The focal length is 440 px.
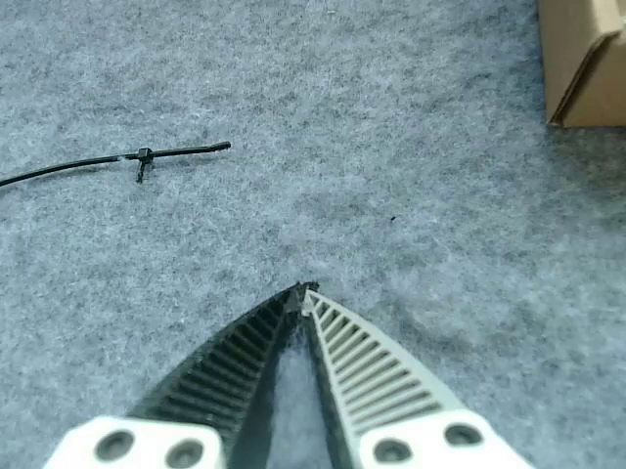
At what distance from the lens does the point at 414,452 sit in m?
0.070

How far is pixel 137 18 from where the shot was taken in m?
0.197

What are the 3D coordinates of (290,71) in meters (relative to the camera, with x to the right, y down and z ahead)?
(-0.009, -0.063, 0.172)

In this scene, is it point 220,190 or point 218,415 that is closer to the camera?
point 218,415

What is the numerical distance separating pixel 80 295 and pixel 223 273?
2.20 inches

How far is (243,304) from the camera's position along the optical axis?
0.149m

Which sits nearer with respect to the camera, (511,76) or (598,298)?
(598,298)

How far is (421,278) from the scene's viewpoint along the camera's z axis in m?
0.139

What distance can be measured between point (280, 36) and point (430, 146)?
7.7 cm

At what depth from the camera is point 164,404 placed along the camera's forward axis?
8.5 centimetres

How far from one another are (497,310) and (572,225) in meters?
0.035

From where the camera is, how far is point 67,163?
0.179 metres

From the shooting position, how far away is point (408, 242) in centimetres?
14.3

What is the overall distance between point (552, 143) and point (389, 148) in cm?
5.2

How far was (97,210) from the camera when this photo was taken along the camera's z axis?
6.78 inches

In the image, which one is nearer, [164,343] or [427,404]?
[427,404]

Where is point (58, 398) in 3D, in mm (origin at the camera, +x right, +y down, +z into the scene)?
(-87, 57, 152)

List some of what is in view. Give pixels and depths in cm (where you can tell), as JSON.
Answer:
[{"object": "grey felt mat", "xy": [390, 116], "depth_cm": 15.8}, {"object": "cardboard box", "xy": [583, 68], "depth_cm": 11.8}, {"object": "thin black cable tie", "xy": [143, 154]}]
